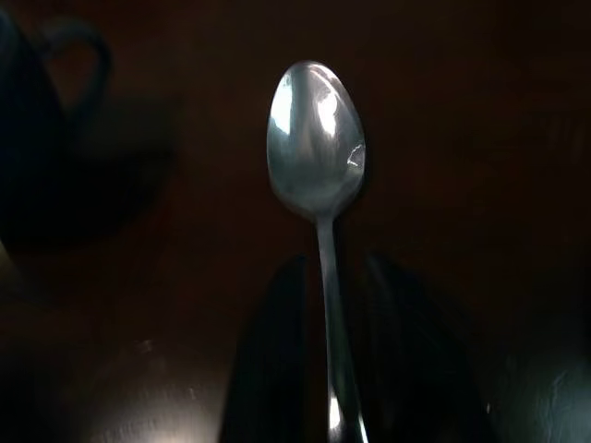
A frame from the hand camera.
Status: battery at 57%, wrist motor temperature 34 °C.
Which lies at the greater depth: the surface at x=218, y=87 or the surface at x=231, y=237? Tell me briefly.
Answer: That would be the surface at x=218, y=87.
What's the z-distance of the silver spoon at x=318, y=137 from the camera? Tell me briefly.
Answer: Looks like 0.128 m.
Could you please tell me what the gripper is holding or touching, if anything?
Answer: Nothing clearly; a spoon's handle lies between dark finger-like shapes.
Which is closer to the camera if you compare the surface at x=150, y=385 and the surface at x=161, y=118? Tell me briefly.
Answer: the surface at x=150, y=385
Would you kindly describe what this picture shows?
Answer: A shiny metal spoon lies on a dark brown surface in dim light, with part of a dark mug at the left and dark finger-like shapes on either side of the spoon's handle.
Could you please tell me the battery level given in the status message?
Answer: 57%
